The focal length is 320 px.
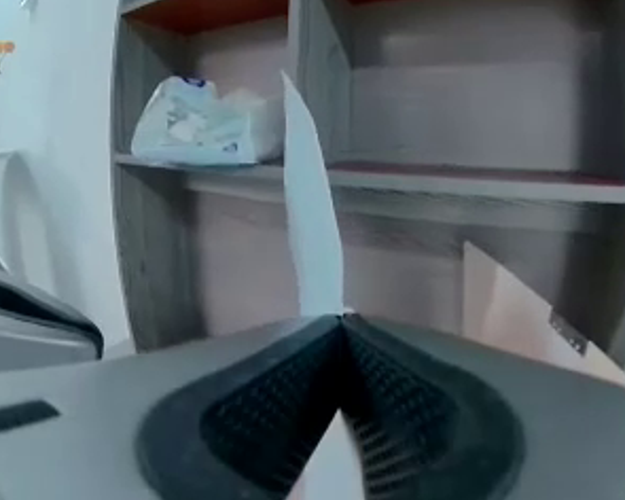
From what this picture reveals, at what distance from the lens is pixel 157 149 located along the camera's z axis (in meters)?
0.29

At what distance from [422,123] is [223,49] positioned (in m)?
0.34

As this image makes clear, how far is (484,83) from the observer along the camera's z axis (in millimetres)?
286

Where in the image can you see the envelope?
(532, 314)

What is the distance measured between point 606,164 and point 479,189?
7.34 inches

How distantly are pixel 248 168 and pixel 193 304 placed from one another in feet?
1.29

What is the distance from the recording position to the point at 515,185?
199mm

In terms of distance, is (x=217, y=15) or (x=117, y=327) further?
(x=117, y=327)

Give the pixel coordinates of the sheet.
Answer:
(310,198)

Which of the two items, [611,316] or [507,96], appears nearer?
[611,316]

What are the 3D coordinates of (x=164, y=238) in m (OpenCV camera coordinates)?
(-0.251, -0.012, 0.532)

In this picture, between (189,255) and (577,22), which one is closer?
(577,22)

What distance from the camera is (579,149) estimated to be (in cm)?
26.3

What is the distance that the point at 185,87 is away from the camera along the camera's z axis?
1.026 feet

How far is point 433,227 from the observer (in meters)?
0.36

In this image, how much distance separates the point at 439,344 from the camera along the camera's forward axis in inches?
3.61

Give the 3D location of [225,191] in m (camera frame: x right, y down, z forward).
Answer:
(-0.137, -0.087, 0.491)

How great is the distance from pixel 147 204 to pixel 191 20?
0.964 ft

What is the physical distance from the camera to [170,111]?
0.31 m
